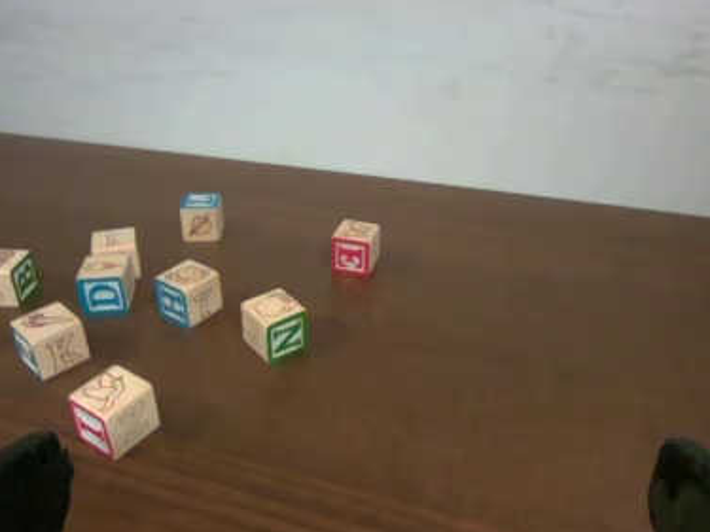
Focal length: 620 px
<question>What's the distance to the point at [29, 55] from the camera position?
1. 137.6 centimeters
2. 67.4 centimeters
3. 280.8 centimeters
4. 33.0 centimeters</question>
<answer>2</answer>
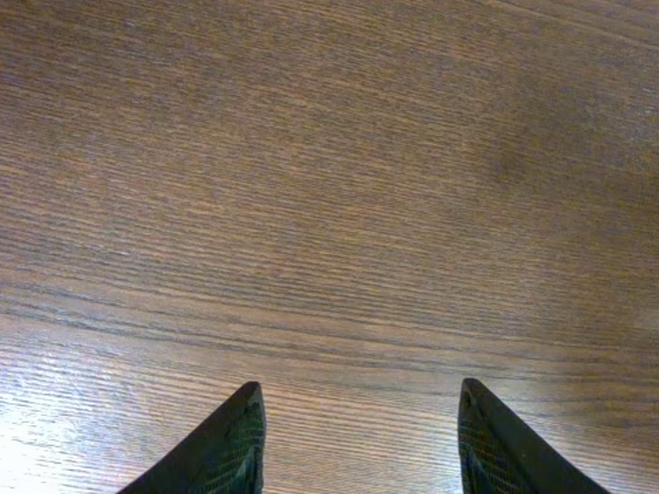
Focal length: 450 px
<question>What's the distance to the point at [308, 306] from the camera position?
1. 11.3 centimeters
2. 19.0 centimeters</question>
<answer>2</answer>
